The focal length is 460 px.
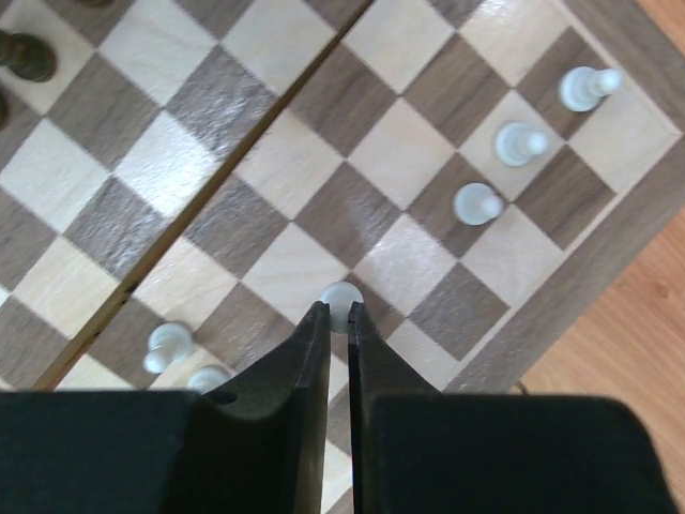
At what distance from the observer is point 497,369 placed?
18.9cm

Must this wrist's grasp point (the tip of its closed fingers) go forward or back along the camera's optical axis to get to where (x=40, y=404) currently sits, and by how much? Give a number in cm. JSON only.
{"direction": "back", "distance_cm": 11.5}

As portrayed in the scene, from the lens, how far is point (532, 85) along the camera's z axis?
167mm

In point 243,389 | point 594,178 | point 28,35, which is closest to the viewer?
point 243,389

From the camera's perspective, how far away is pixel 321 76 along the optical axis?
0.17 meters

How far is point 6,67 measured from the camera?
6.01 inches

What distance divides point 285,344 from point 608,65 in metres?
0.16

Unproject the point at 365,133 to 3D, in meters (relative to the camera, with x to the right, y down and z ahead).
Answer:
(0.009, -0.046, 0.169)

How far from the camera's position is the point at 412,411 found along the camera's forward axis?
0.106ft

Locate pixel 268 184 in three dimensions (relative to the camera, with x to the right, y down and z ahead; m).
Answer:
(-0.027, -0.027, 0.172)

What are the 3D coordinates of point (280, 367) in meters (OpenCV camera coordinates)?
(-0.012, 0.022, 0.091)

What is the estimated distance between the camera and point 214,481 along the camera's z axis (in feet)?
0.13

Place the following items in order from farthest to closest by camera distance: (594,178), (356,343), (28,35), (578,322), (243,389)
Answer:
(578,322)
(594,178)
(28,35)
(356,343)
(243,389)

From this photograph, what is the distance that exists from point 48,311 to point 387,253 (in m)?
0.13

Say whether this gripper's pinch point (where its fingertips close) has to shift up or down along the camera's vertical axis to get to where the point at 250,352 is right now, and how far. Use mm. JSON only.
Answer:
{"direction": "down", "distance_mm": 19}

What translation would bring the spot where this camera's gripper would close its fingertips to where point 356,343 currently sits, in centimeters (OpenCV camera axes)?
(0.4, 0.1, -4.4)

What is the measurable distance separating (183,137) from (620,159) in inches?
6.52

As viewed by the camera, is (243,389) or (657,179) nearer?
(243,389)

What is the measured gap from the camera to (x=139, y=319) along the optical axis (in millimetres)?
180

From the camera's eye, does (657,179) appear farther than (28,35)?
Yes

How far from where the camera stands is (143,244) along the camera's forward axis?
6.89 inches

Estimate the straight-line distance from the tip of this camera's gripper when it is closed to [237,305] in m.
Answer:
0.05

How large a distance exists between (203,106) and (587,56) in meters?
0.14

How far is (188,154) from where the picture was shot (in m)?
0.17

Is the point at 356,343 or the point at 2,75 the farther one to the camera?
the point at 2,75

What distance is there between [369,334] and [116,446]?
0.08 m

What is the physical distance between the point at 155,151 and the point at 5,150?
0.05 meters
